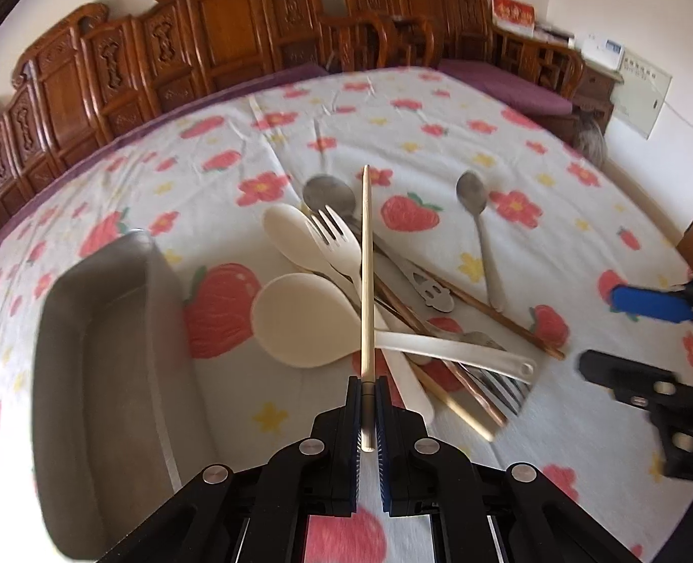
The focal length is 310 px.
The depth of pixel (367, 540) is 11 centimetres.
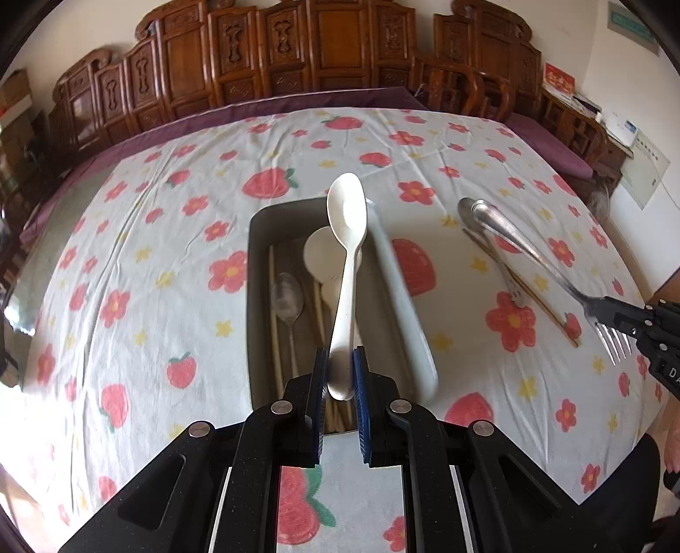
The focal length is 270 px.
The depth of pixel (383, 236) is 23 centimetres.
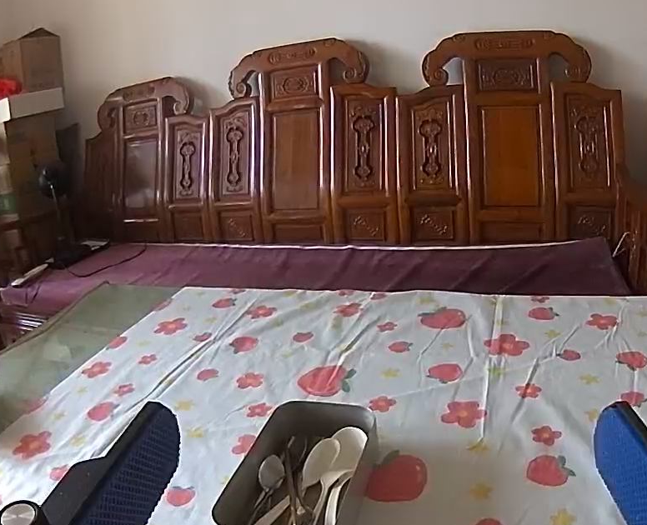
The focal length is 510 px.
The depth of pixel (294, 283) is 136 centimetres.
